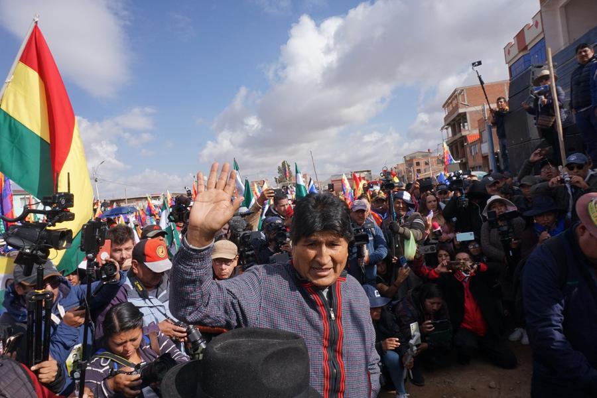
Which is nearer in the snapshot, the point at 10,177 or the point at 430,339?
the point at 10,177

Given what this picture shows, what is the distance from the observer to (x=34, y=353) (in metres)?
2.16

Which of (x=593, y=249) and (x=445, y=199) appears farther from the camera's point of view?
(x=445, y=199)

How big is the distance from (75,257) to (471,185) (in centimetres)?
502

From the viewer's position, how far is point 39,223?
2174 mm

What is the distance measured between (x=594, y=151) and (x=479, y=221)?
7.17 feet

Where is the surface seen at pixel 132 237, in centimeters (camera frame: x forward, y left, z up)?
(388, 182, -43)

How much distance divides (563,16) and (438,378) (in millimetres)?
18383

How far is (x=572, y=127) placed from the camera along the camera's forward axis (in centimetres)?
688

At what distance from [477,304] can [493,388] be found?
3.00ft

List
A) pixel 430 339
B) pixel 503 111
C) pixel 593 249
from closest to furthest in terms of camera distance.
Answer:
pixel 593 249 → pixel 430 339 → pixel 503 111

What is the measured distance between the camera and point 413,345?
11.4 feet

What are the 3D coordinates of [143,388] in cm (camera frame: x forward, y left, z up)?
(219, 96, -118)

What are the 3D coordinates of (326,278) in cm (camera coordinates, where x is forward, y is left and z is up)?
(145, -11, -33)

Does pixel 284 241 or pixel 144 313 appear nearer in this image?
pixel 144 313

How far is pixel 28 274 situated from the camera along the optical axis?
2166mm

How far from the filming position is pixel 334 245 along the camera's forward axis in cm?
147

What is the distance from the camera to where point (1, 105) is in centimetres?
311

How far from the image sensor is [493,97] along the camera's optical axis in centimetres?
4684

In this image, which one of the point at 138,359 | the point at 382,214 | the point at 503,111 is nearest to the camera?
the point at 138,359

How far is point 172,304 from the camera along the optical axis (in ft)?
3.78

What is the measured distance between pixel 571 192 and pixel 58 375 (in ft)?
17.1

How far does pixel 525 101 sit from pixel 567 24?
39.9ft
